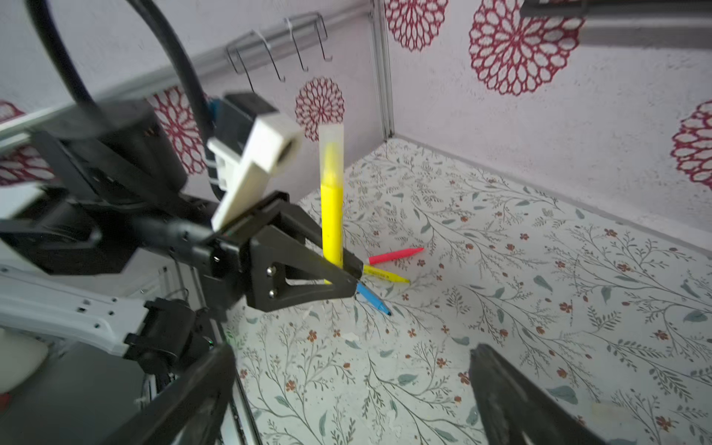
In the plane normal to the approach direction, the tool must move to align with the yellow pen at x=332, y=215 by 0.5 inches left and 0.5 inches up.
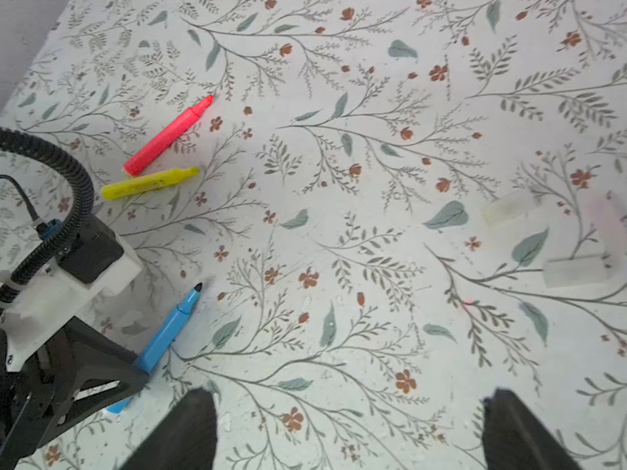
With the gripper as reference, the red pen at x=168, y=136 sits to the left.
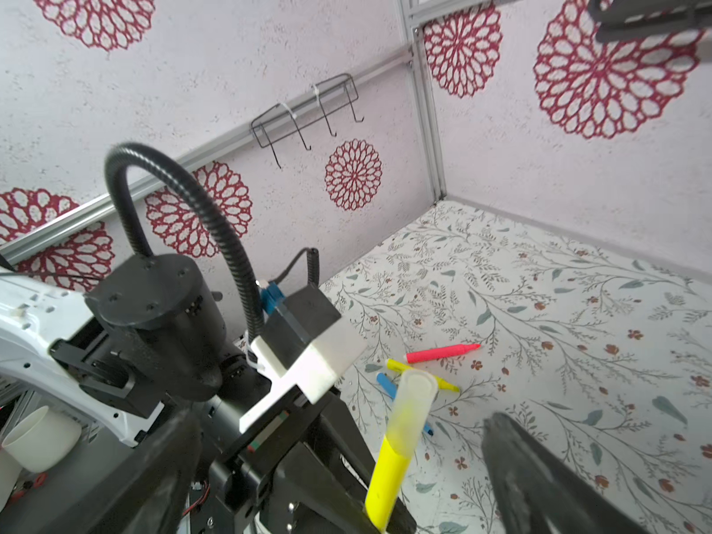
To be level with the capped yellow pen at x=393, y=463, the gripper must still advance 0.9 inches.
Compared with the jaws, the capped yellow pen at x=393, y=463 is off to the right.
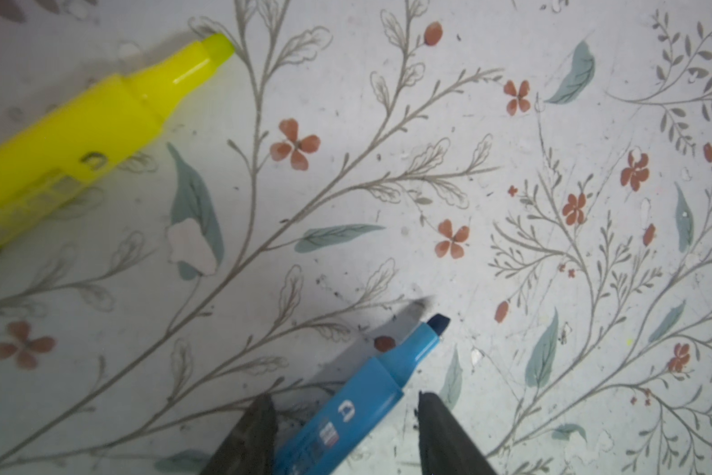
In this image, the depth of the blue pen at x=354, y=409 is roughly 3.6 inches.
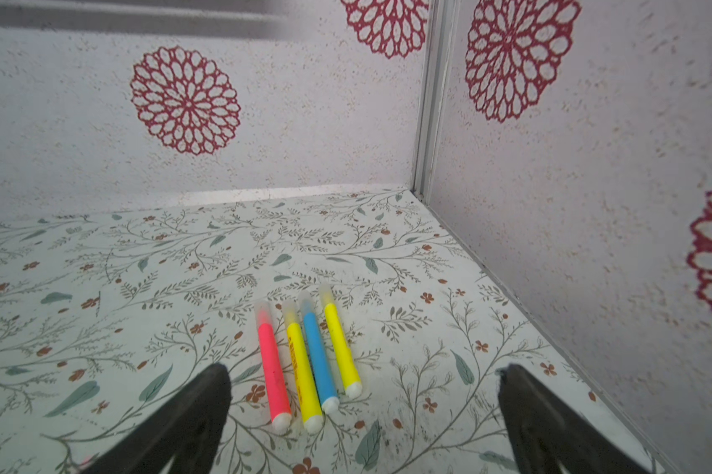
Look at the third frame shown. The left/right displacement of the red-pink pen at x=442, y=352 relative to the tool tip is 6.6 inches right.
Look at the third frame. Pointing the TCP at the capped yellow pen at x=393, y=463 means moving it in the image down.
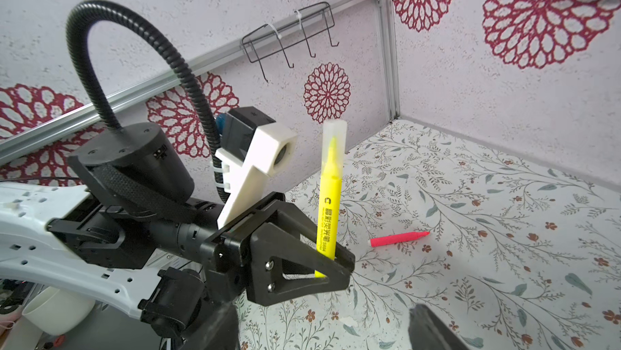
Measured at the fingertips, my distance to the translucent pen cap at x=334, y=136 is 3.9 inches.
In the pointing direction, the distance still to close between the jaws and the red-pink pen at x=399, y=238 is 12.0 inches.
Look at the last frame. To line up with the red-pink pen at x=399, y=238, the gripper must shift right.
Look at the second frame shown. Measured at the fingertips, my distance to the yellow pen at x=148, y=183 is 15.7 inches.
